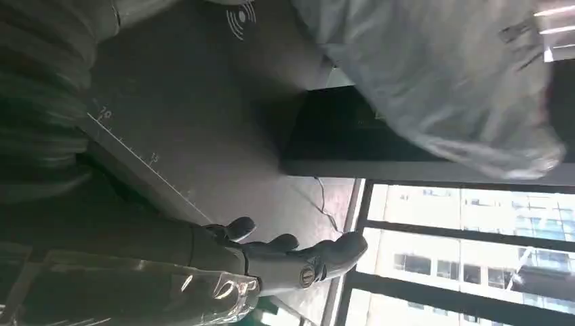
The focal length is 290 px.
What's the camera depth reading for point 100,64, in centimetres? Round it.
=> 18
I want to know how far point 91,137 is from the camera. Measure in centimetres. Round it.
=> 19
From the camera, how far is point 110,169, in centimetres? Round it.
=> 20
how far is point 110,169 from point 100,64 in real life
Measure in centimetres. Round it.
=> 7
